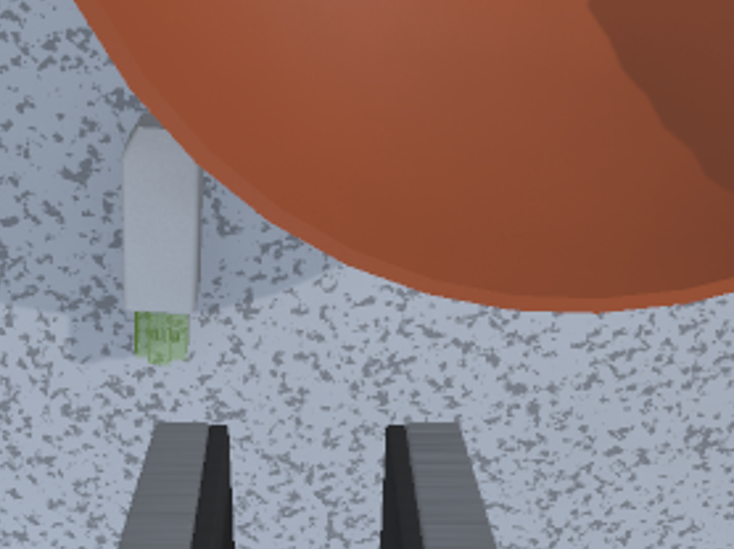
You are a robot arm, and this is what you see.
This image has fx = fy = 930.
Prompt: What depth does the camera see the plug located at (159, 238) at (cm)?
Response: 19.0 cm

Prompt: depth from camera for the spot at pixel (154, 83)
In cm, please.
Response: 13.4 cm

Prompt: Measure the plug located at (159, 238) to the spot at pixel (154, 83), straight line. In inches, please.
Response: 2.4 in

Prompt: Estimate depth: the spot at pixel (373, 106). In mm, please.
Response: 169 mm

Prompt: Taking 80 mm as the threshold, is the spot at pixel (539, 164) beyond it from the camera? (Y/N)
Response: Y

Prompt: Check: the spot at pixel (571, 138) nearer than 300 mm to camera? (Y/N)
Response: Y

